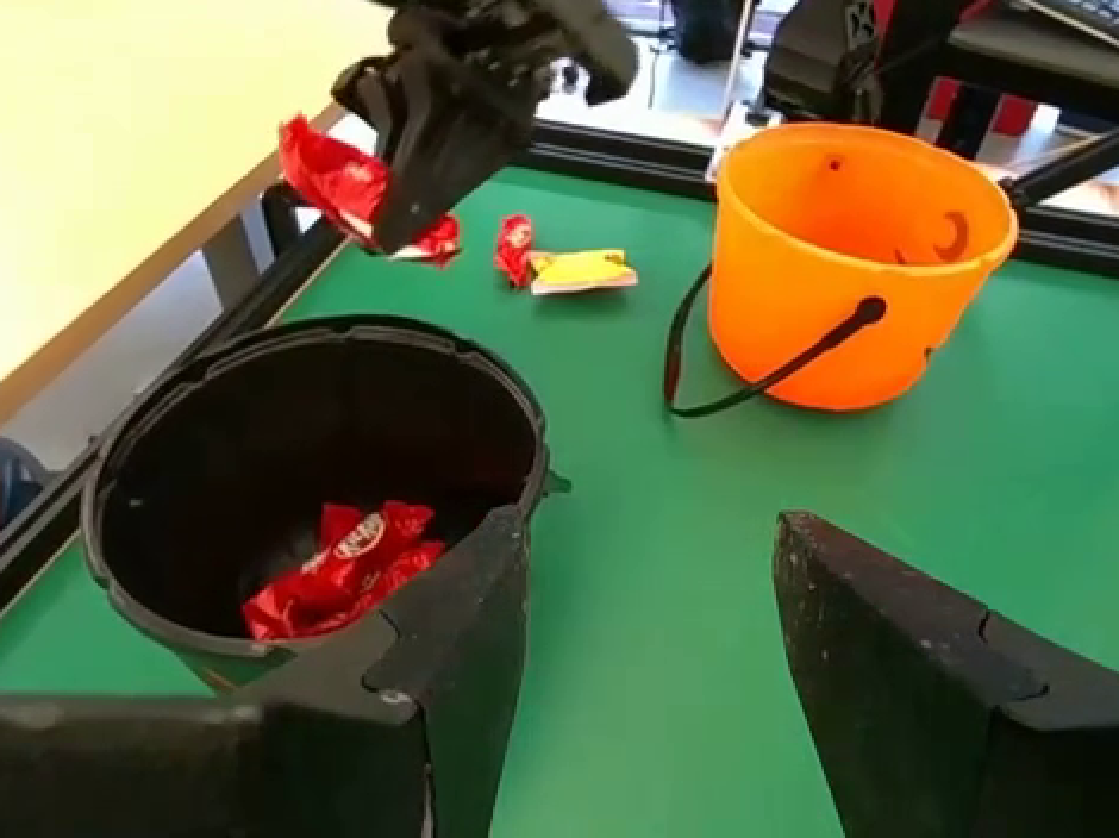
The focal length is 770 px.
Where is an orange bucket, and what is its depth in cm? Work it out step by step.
Position in the image: (865, 232)
Edge pixels: (829, 408), (881, 132)
Span in the image = sqrt((881 - 829)^2 + (408 - 132)^2) = 281 px
Physical span: about 19.7 cm
Distance = focal length * physical span / span in the image = 770 * 19.7 / 281 = 54.0 cm
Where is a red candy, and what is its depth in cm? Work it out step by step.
Position in the image: (377, 553)
Edge pixels: (250, 628), (419, 505)
Span in the image = sqrt((419 - 250)^2 + (628 - 505)^2) = 209 px
Physical span: about 10.3 cm
Distance = focal length * physical span / span in the image = 770 * 10.3 / 209 = 37.9 cm
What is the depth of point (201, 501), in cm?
36.0
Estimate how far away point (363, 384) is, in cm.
38.7
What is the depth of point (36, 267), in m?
0.575
